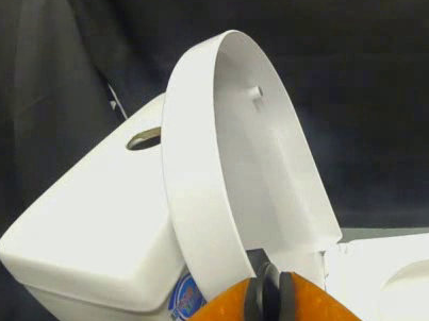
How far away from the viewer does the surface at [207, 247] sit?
It's 0.147 meters away.
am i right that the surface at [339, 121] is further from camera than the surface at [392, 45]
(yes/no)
Yes
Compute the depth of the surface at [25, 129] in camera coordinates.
0.902 meters or so.
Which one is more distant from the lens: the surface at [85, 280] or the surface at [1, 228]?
The surface at [1, 228] is further.
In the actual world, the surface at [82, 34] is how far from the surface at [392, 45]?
I get 0.955 meters.
